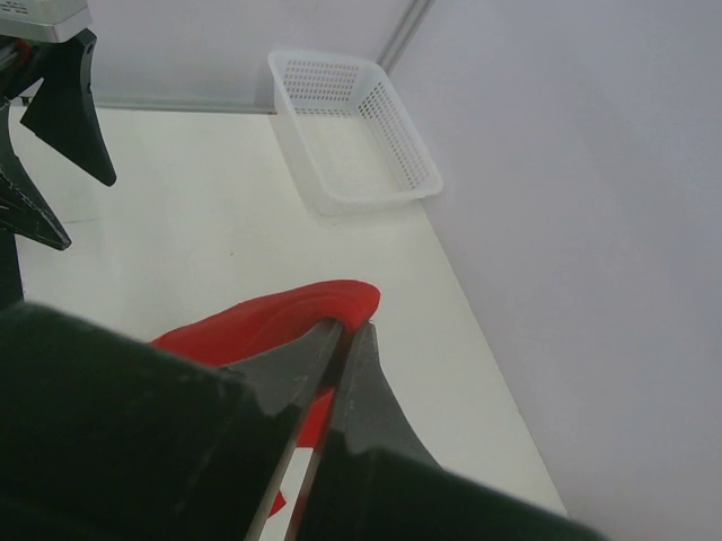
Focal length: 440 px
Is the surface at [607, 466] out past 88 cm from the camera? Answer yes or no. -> no
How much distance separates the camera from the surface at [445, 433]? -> 53.1 cm
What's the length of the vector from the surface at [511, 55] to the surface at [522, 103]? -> 6.3 cm
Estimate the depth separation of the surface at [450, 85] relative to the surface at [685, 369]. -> 16.4 cm
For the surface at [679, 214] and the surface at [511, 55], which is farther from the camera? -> the surface at [511, 55]
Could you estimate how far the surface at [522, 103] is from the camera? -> 56.8 cm
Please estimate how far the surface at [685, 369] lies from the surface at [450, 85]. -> 47.9 cm
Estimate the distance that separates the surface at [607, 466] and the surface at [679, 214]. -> 33.3 cm
